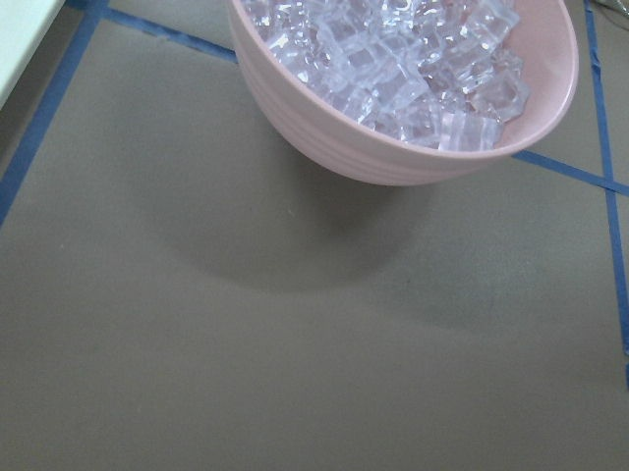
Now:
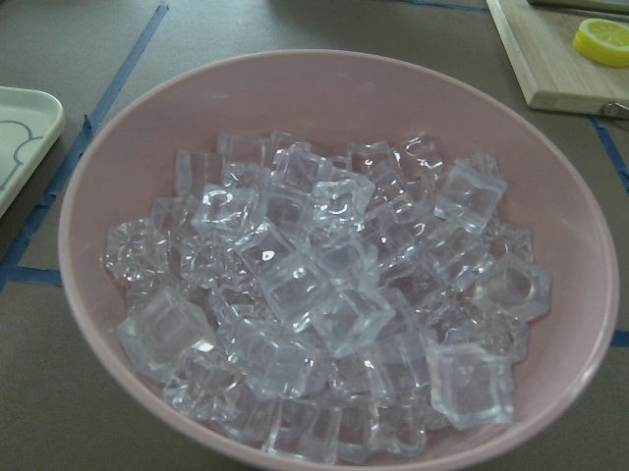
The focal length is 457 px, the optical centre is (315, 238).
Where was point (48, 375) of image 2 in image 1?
[148, 99]
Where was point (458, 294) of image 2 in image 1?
[463, 94]
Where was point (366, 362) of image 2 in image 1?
[403, 118]
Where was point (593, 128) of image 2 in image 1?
[583, 9]
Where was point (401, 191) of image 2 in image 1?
[441, 9]
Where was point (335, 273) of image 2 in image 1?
[388, 57]
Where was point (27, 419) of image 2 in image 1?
[136, 126]
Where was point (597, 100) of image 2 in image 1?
out of view
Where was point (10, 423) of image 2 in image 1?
[124, 126]
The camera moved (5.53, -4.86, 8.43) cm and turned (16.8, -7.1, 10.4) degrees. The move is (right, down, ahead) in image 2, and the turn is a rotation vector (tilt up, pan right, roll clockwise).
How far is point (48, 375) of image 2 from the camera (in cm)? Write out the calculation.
Match in image 1: (148, 99)
Lens distortion: small
Corrected for the turn = (148, 99) rotated by (-16.8, 7.1, -10.4) degrees = (205, 264)
Disparity in x = 205 - 48 = 157 px
Pixels from centre = 205 - 315 = -110 px
Depth = (focal length * move right - pixels from centre * move ahead) / disparity = (457 * 5.53 - (-110) * 8.43) / 157 = (2527.21 - (-927.3)) / 157 = 3454.51 / 157 = 22.0 cm
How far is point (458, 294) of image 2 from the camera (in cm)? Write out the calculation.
Match in image 1: (463, 94)
Lens distortion: small
Corrected for the turn = (463, 94) rotated by (-16.8, 7.1, -10.4) degrees = (501, 200)
Disparity in y = 200 - 294 = -94 px
Pixels from centre = 200 - 238 = -38 px
Depth = (focal length * move down - pixels from centre * move ahead) / disparity = (457 * (-4.86) - (-38) * 8.43) / (-94) = (-2221.02 - (-320.34)) / (-94) = -1900.68 / (-94) = 20.2 cm
